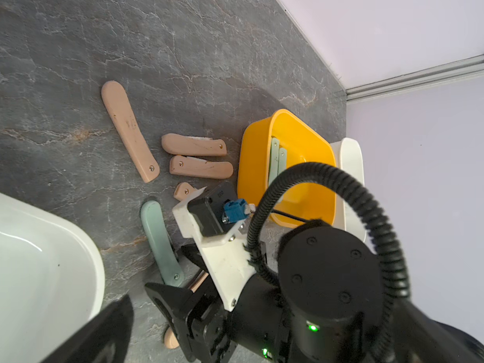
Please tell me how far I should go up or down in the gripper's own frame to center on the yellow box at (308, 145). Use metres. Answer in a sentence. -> The TCP, moving up or down in the end effector's frame to center on the yellow box at (308, 145), needs to go 0.111 metres down.
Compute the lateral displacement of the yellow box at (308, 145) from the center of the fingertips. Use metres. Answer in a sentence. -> The left/right gap between the gripper fingers and the yellow box at (308, 145) measures 0.109 metres to the right.
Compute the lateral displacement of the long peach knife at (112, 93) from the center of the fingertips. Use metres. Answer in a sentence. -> The left/right gap between the gripper fingers and the long peach knife at (112, 93) measures 0.136 metres to the left.
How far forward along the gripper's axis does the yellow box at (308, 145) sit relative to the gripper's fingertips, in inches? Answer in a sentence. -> The remaining forward travel before the fingers are even with the yellow box at (308, 145) is 16.3 inches.
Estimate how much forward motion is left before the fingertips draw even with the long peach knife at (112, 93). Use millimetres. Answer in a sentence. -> The forward distance from the fingertips along the gripper's pointing direction to the long peach knife at (112, 93) is 196 millimetres.
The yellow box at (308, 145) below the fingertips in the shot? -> No.
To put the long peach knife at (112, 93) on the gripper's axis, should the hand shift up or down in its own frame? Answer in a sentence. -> For pointing at the long peach knife at (112, 93), the required vertical shift in the gripper's frame is up.
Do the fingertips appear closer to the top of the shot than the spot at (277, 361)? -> Yes.
